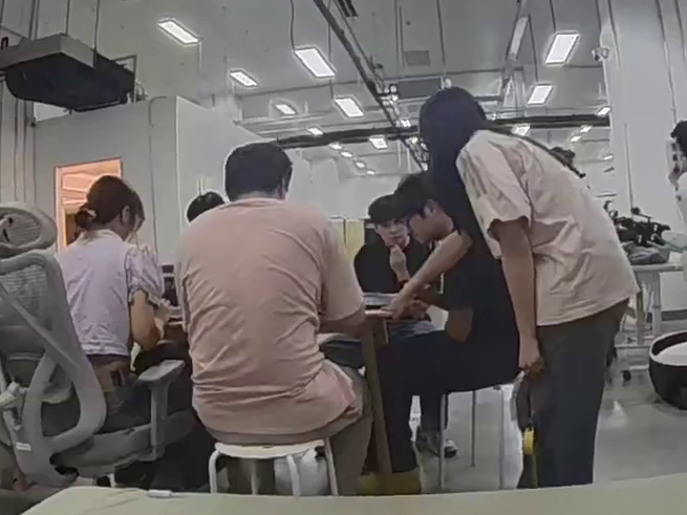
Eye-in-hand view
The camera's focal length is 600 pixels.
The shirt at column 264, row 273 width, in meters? 0.477 m
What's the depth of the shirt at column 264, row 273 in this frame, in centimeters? 149.2 cm
